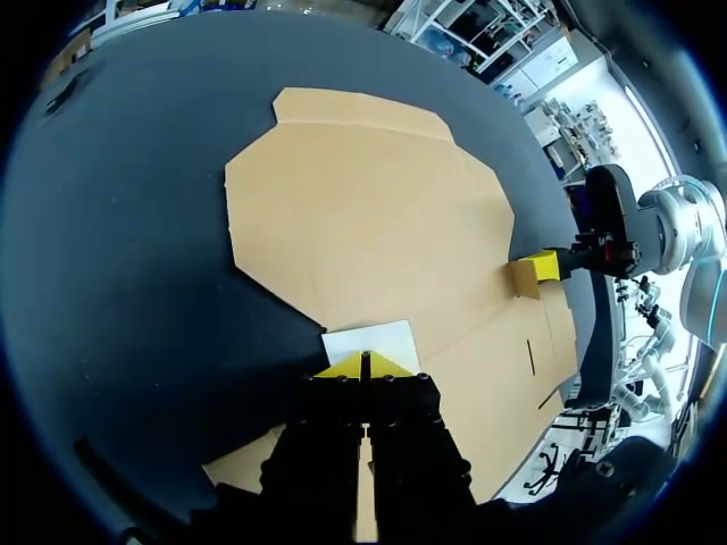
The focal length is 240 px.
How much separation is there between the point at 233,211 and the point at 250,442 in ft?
0.387

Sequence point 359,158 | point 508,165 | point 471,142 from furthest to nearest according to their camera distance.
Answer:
point 508,165
point 471,142
point 359,158

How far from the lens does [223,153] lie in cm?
11.5

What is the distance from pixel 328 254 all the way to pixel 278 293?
0.034 meters

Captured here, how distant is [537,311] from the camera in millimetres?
216

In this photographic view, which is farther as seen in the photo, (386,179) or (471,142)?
(471,142)

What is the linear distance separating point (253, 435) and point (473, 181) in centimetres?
26.7

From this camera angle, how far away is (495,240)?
203 millimetres

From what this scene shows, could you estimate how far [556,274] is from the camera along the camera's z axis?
15.6 centimetres

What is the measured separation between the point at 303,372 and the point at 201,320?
56 mm

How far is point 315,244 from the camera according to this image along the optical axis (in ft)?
0.412

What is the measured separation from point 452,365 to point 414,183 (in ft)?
0.443

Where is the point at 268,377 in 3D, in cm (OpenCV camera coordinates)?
(-4.6, 5.3, 9.9)

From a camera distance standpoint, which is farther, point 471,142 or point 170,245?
point 471,142

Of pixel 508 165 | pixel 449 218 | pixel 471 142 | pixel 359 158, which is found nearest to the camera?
pixel 359 158

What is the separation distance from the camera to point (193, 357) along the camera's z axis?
3.35 inches

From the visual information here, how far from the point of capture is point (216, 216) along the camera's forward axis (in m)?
0.107

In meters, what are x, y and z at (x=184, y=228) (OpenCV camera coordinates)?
(-0.093, -0.019, 0.097)

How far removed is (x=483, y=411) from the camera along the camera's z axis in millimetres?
148

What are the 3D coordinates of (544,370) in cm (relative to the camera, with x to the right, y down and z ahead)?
(20.8, 12.2, 20.2)

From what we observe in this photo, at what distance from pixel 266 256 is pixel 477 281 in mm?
154

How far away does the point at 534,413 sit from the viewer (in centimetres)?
18.0

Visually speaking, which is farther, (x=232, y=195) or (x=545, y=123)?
(x=545, y=123)
